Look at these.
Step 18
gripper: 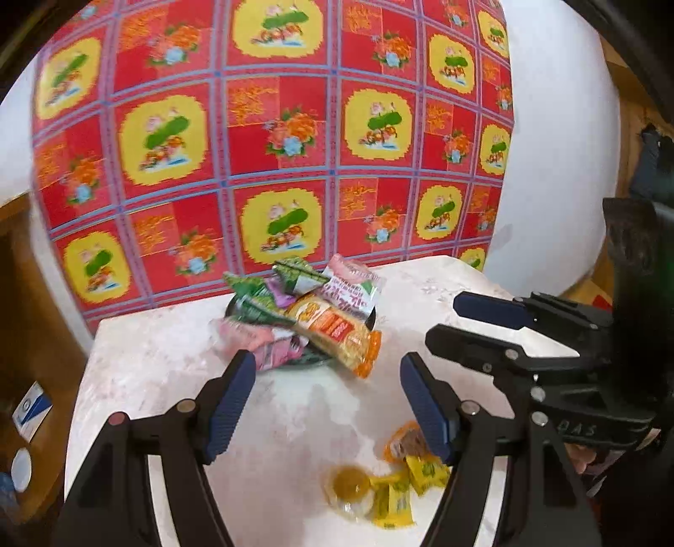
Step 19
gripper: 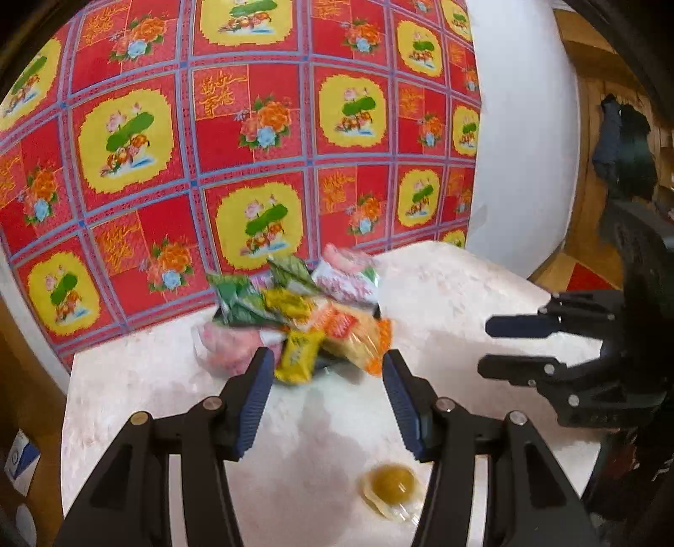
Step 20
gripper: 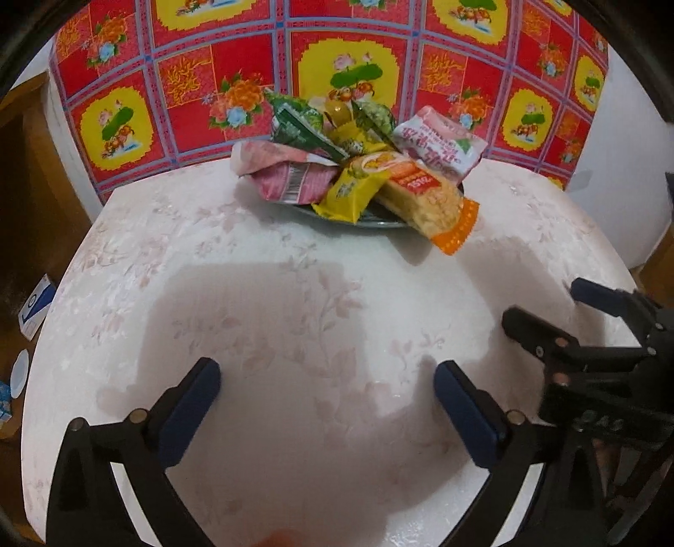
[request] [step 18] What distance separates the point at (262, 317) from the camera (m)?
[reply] 0.222
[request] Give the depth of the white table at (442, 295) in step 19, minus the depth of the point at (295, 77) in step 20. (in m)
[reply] 0.096
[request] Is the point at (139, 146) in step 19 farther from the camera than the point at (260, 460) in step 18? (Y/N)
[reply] Y
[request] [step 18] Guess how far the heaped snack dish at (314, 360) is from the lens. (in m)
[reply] 0.235
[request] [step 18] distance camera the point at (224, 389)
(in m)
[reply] 0.085
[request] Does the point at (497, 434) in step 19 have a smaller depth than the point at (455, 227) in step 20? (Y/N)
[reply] Y
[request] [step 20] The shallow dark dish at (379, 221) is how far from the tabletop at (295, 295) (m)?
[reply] 0.067
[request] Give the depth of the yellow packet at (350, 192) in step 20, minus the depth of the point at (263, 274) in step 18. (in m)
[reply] -0.244
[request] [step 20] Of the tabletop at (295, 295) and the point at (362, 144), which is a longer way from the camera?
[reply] point at (362, 144)
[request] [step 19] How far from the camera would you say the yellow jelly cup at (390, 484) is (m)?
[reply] 0.117
